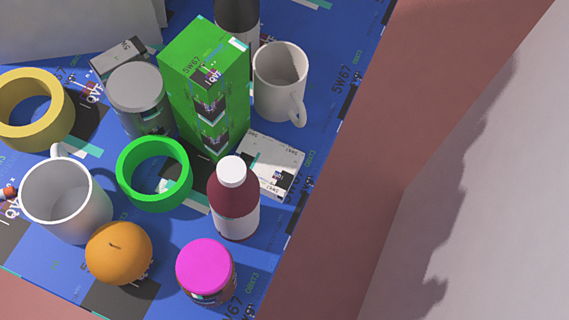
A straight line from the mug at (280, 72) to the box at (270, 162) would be 0.147 m long.
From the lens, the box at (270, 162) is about 0.683 m away.
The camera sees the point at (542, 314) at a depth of 0.440 m.
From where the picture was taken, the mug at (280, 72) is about 0.744 m away.
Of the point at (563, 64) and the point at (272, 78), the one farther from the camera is the point at (272, 78).
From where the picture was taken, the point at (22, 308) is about 1.455 m away.
